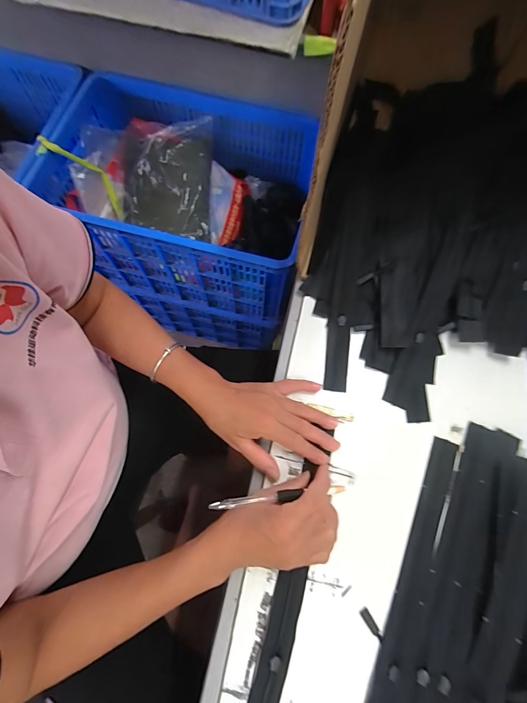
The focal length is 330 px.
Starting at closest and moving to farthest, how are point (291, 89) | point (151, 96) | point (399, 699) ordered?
point (399, 699), point (291, 89), point (151, 96)

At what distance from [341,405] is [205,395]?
172 mm

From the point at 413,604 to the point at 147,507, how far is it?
0.86 metres

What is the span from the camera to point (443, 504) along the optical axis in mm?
386

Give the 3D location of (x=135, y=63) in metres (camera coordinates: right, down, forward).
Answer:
(-0.283, -0.636, 0.722)

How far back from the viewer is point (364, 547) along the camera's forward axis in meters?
0.37

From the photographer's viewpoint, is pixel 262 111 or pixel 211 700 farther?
pixel 262 111

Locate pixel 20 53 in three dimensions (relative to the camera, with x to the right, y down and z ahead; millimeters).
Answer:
(-569, -696, 764)

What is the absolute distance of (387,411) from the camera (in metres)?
0.41

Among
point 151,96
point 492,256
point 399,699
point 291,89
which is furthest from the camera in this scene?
point 151,96

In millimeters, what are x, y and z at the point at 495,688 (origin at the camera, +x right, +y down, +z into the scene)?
(216, 314, 304)

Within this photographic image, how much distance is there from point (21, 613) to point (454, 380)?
553 millimetres

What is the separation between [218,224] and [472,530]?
2.616ft

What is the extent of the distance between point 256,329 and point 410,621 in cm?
78.7

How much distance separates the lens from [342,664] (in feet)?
1.08

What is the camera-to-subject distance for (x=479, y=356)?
0.44 metres

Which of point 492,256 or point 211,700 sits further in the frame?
point 492,256

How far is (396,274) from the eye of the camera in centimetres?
44.1

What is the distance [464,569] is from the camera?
0.36 m

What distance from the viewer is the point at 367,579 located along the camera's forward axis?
0.36 metres

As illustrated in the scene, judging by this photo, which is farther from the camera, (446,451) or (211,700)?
(446,451)

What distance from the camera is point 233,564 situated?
33.0 centimetres

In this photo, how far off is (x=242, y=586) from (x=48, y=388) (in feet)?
0.93
